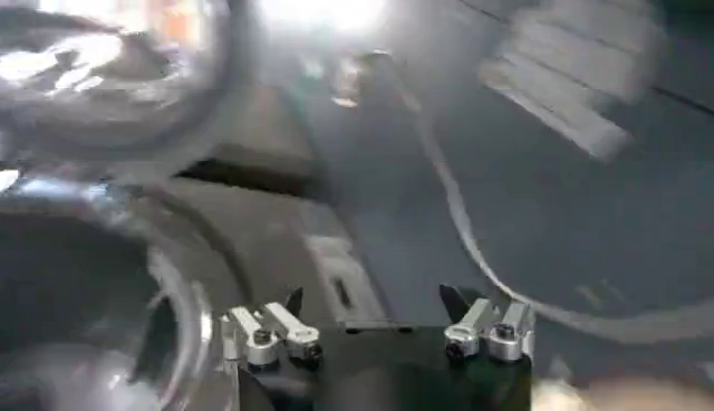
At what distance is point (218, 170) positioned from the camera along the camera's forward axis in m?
0.84
